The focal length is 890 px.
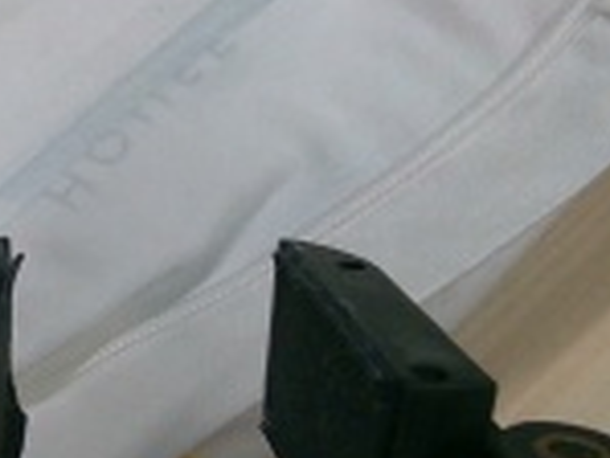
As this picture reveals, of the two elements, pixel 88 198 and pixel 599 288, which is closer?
pixel 88 198

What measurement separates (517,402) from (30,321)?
97 mm

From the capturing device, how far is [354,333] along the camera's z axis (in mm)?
91

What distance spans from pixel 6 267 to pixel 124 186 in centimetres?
6.3

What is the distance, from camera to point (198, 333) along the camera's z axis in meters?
0.151

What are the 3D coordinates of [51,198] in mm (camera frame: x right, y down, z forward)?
(-47, -6, 163)

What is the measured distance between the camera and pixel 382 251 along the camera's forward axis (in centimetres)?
16.0

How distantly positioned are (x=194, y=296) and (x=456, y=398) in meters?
0.084

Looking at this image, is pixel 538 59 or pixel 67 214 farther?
pixel 538 59

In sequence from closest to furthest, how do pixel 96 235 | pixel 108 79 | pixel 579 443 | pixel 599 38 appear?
pixel 579 443
pixel 96 235
pixel 599 38
pixel 108 79

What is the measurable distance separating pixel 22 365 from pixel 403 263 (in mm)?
66

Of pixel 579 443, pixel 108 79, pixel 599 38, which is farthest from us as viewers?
pixel 108 79

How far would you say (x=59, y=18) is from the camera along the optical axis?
209mm

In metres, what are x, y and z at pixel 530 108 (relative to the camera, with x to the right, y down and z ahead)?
(0.039, -0.021, 0.179)

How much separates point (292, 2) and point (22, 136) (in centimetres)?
6.5

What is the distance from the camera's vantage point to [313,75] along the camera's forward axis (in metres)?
0.192

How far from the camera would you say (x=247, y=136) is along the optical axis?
181 millimetres

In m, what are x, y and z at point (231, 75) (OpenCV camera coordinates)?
(-0.015, -0.031, 0.185)

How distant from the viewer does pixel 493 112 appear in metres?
0.182

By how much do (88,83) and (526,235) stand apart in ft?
0.332

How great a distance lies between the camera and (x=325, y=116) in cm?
18.8

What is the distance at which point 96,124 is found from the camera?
7.16 inches

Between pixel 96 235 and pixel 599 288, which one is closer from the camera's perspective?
pixel 96 235
